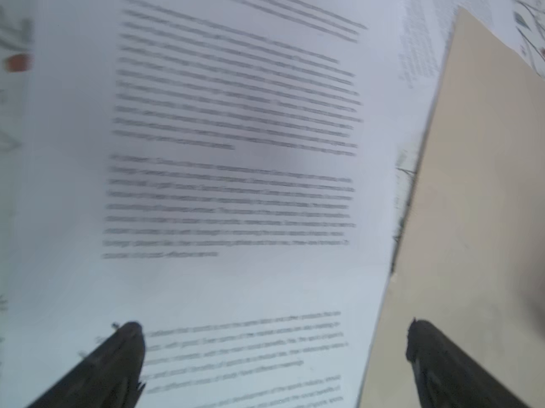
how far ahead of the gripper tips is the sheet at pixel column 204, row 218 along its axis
Roughly 0.065 meters ahead of the tips.
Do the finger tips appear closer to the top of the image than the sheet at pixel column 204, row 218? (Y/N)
N.
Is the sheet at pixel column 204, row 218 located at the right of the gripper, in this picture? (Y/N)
N
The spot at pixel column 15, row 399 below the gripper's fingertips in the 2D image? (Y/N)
Y.
